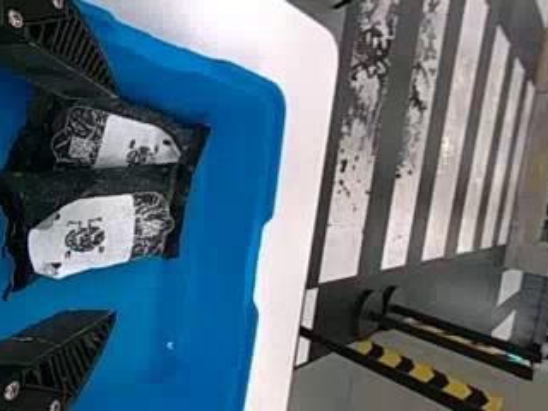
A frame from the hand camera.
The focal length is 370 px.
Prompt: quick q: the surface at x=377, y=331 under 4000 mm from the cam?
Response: yep

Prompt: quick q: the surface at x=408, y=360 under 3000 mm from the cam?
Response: yep

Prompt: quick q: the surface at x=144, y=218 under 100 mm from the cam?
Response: nope

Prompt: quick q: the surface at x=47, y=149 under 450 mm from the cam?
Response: yep

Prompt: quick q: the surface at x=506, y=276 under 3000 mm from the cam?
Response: nope

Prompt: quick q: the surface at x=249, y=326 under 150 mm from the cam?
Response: nope

